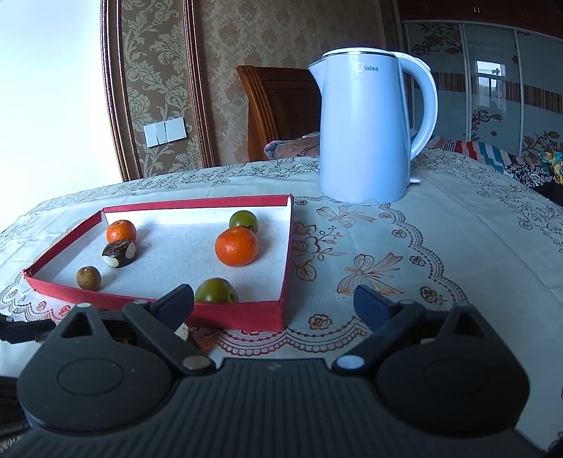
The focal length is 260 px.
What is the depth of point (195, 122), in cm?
102.7
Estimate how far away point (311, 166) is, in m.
0.57
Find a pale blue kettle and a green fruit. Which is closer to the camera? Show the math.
Pale blue kettle: at (366, 153), depth ≈ 34.9 cm
Green fruit: at (245, 218), depth ≈ 29.4 cm
Comparison: 29.4 < 34.9
Answer: green fruit
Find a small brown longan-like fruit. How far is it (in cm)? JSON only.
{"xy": [88, 279], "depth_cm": 22.2}
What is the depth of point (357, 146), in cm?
34.9
